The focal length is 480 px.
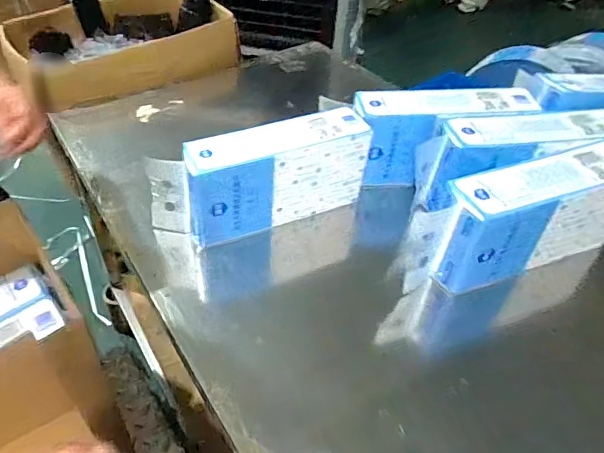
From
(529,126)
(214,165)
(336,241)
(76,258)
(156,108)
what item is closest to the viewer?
(214,165)

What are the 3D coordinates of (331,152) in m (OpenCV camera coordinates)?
(0.046, -0.121, 0.783)

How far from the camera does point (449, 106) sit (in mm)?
840

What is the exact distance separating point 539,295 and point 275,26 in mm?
1207

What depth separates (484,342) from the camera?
815 millimetres

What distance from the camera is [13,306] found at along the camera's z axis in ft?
2.299

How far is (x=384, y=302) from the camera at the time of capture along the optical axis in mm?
919

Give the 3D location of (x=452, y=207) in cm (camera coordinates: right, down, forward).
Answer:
(20.3, -2.8, 68.6)

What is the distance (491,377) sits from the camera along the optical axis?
2.643 feet

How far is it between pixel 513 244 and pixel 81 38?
1206mm

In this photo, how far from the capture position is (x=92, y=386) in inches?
22.53

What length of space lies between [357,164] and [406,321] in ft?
0.909

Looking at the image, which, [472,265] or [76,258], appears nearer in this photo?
[472,265]

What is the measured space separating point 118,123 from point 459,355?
32.48 inches

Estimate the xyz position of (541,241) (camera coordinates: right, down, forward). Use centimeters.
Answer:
(35.9, 2.0, 77.9)

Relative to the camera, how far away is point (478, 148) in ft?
2.492

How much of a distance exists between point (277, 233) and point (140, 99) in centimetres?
49.1

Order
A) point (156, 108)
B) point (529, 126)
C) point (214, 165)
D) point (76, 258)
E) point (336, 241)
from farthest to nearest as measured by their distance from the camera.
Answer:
1. point (76, 258)
2. point (156, 108)
3. point (336, 241)
4. point (529, 126)
5. point (214, 165)

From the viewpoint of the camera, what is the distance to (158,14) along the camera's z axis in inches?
52.60

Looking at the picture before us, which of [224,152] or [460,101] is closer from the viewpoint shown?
[224,152]

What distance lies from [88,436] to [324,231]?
544 mm

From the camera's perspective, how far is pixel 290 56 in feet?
4.316

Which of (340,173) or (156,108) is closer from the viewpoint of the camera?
(340,173)
